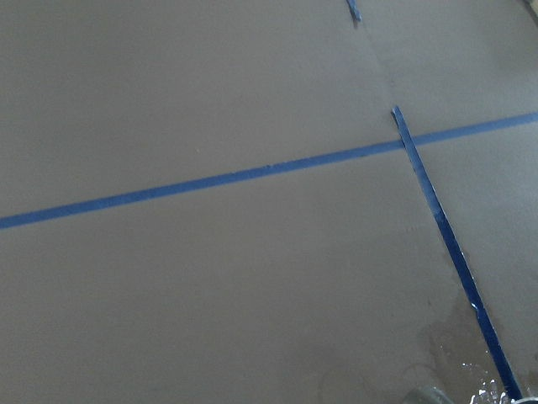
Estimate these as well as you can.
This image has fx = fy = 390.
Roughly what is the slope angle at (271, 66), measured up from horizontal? Approx. 0°.
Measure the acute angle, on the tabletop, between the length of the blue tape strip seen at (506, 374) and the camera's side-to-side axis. Approx. 75°.
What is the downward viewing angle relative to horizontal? Approx. 69°.
